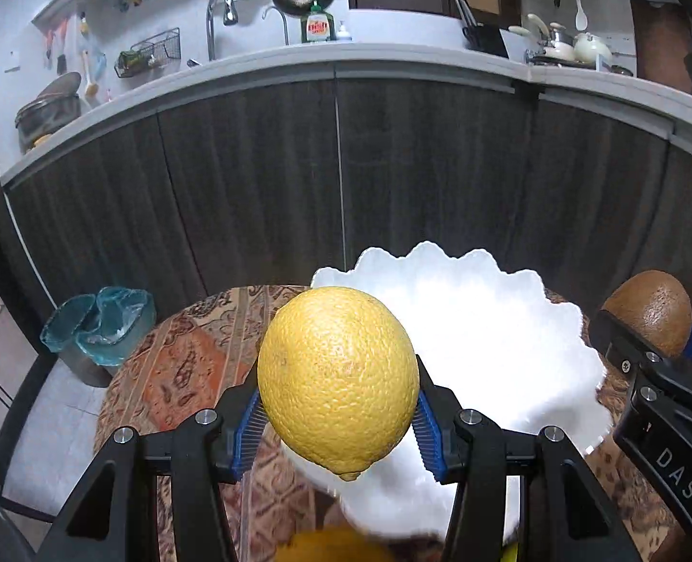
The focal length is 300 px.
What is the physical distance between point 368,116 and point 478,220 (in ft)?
1.203

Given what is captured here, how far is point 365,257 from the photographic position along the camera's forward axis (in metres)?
0.307

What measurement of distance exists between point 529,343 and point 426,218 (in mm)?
470

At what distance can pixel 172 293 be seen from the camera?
0.782m

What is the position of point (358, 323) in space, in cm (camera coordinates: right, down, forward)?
(0.4, 1.3, 8.8)

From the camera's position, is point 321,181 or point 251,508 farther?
point 321,181

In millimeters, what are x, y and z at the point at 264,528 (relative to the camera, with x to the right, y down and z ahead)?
(-57, 178, 151)

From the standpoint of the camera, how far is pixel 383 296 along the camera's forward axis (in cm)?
31.1

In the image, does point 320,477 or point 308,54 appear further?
point 308,54

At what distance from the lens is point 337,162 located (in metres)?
0.590

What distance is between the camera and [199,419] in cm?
7.0

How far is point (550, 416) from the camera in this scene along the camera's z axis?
0.191m

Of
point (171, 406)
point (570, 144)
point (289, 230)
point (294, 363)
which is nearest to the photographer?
point (294, 363)

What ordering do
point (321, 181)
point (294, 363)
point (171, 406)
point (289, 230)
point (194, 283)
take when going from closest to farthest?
point (294, 363), point (171, 406), point (321, 181), point (289, 230), point (194, 283)

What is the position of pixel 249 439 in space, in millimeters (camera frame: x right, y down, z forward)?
(-28, 46, 74)

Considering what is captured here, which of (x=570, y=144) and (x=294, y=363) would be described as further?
(x=570, y=144)

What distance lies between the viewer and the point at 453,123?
1.766 ft

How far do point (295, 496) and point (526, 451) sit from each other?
0.182m

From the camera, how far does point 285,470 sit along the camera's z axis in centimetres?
19.3

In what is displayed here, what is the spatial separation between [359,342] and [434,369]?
0.207m

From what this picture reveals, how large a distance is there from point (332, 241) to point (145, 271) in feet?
1.847

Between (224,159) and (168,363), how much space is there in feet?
1.536

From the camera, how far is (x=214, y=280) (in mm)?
758
